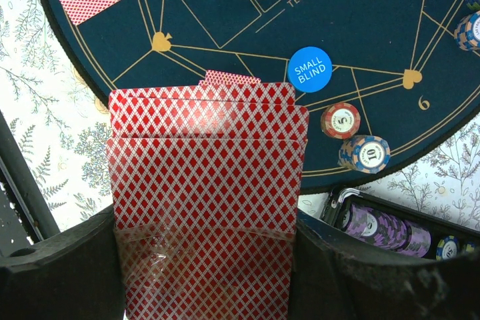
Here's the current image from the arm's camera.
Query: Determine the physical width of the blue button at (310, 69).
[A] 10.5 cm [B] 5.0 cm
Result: B
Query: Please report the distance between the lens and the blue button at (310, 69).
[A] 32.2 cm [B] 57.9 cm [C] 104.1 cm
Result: A
